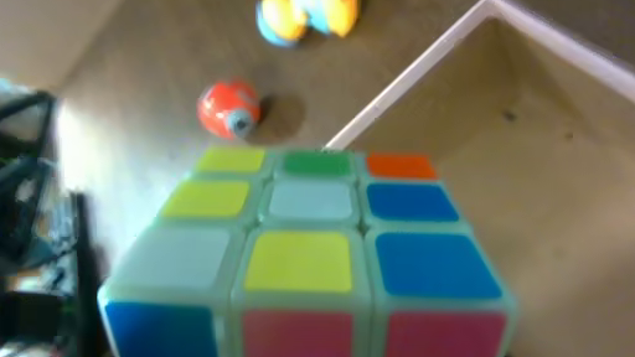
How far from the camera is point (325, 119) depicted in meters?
0.368

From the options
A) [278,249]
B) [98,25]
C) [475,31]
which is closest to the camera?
[278,249]

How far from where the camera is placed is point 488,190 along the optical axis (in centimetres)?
27.0

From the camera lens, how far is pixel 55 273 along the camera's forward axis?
19.22 inches

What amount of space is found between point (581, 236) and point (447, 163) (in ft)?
0.292

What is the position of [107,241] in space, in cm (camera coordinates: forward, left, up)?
(49.1, 26.6, -7.9)

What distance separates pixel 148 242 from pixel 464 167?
253 mm

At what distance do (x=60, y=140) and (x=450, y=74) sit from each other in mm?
687

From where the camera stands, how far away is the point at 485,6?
0.201m

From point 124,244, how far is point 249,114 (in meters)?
0.231

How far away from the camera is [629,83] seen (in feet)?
0.540

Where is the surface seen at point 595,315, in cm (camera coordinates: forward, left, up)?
(22.1, -14.8, -7.3)

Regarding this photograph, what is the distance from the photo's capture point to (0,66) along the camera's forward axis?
29.52 inches

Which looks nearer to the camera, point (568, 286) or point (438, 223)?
point (438, 223)

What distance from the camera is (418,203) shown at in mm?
79

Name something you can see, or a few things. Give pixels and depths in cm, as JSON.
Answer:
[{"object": "cube", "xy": [308, 270], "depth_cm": 6.1}, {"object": "container floor", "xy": [593, 170], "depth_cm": 24.2}]

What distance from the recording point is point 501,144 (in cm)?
27.5

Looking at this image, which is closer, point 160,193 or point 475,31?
point 475,31
